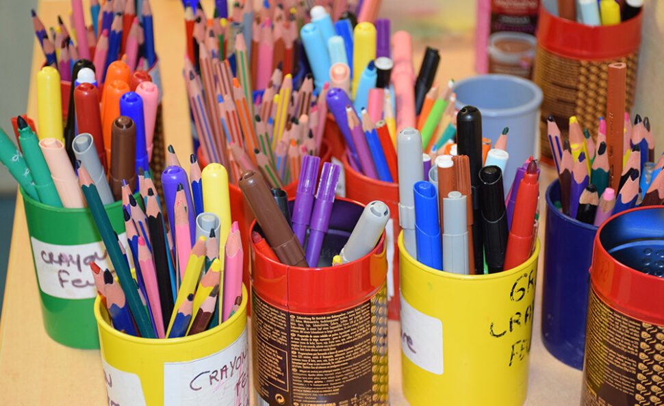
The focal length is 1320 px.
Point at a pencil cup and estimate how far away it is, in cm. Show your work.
Position in the image: (565, 281)
Edge pixels: (556, 180), (566, 363)
Size in pixels = sqrt((566 - 556)^2 + (363 - 180)^2) = 183 px
Real size ≈ 11.7 cm
Depth = focal length * real size / size in pixels = 1320 * 11.7 / 183 = 84.4 cm
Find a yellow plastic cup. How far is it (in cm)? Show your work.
Position in the image: (176, 364)
Edge pixels: (103, 365), (248, 363)
Size in pixels = sqrt((248 - 103)^2 + (365 - 363)^2) = 145 px
Real size ≈ 8.3 cm
Depth = focal length * real size / size in pixels = 1320 * 8.3 / 145 = 75.6 cm
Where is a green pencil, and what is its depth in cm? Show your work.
Position in the image: (115, 253)
Edge pixels: (79, 167), (149, 337)
Size in pixels = sqrt((149 - 79)^2 + (337 - 167)^2) = 184 px
Real size ≈ 10.4 cm
Depth = focal length * real size / size in pixels = 1320 * 10.4 / 184 = 74.6 cm
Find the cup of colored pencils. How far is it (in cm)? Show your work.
Position in the image: (587, 213)
Edge pixels: (550, 350), (622, 114)
Size in pixels = sqrt((622 - 550)^2 + (350 - 114)^2) = 247 px
Real size ≈ 15.4 cm
Depth = focal length * real size / size in pixels = 1320 * 15.4 / 247 = 82.3 cm
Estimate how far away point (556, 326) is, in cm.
86.0
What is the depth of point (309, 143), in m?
0.868
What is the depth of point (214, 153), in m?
0.904
